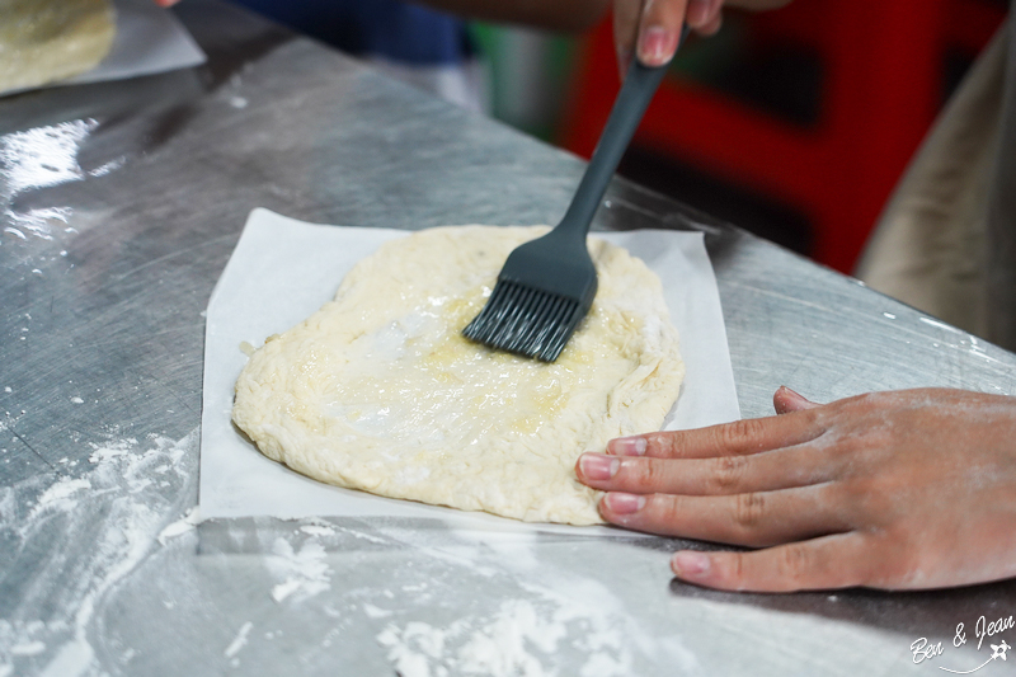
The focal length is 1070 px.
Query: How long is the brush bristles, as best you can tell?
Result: around 0.041m
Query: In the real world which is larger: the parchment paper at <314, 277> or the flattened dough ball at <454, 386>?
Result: The parchment paper comes out bigger.
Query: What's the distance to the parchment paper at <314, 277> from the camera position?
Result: 0.449m or so.
